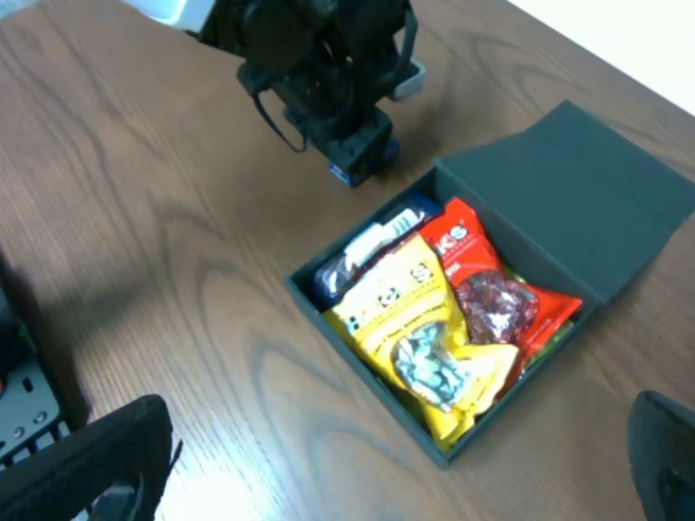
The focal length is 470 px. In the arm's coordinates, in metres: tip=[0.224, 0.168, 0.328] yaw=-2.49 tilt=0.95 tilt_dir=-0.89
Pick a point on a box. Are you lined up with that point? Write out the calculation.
Box: at (581, 203)
Where the gripper would land if lowered straight down: (408, 503)
Error right in the image ≈ 0.180 m
Error up in the image ≈ 0.275 m
Image right, in the arm's axes = (cos(yaw), sin(yaw)) = (cos(-2.49), sin(-2.49)) = (-0.795, -0.606)
Image up, in the arm's axes = (-sin(yaw), cos(yaw)) = (0.606, -0.795)
Move = error right · image right + error up · image up = 0.180 · (-0.795, -0.606) + 0.275 · (0.606, -0.795) = (0.024, -0.328) m
New position = tip + move = (0.224, 0.168) + (0.024, -0.328) = (0.248, -0.160) m
Distance to move = √(0.024² + (-0.328)²) = 0.329 m
Lined up (within 0.02 m)? 0.329 ≥ 0.02, so no
